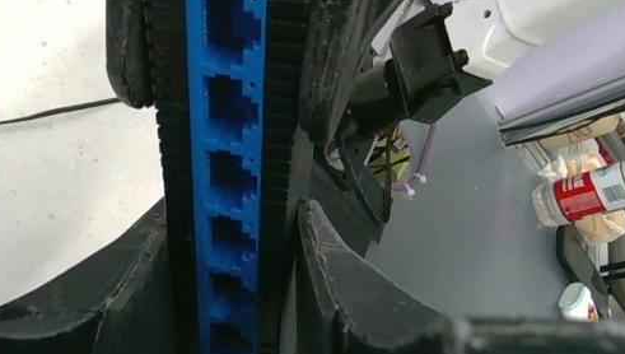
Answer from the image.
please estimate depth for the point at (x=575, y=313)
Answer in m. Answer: 0.778
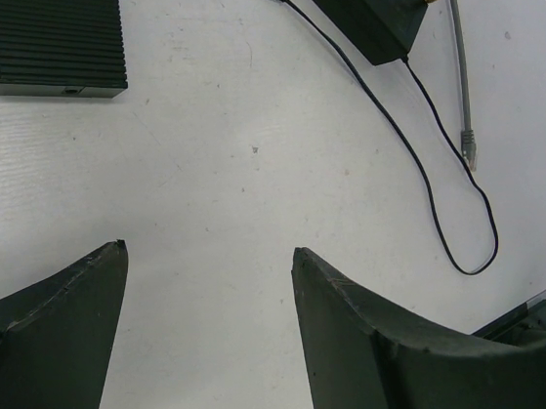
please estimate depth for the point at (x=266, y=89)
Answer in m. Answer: 0.317
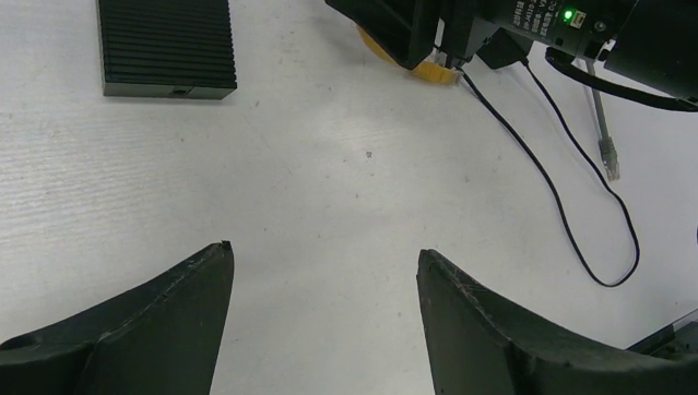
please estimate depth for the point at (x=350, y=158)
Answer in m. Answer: 0.324
